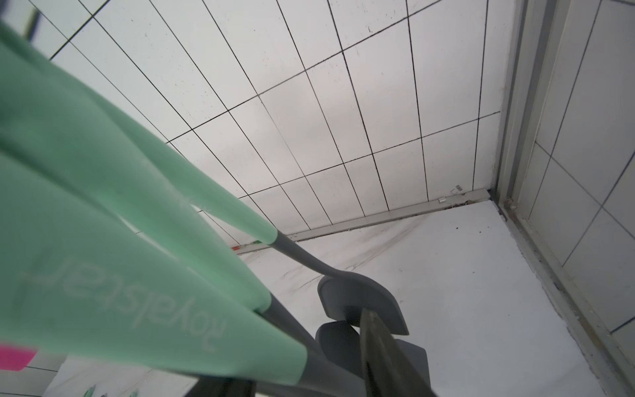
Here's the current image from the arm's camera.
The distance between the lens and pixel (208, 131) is 38cm.
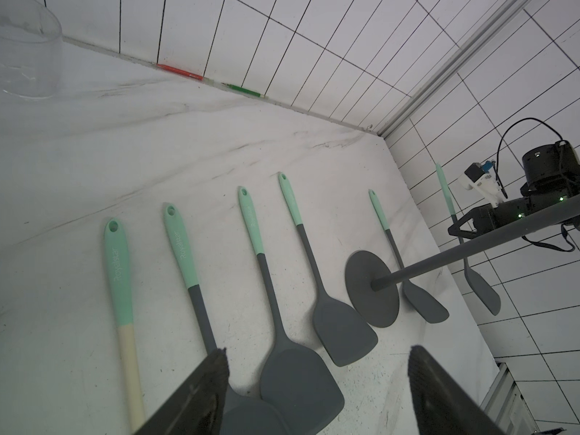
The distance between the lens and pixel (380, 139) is 80cm.
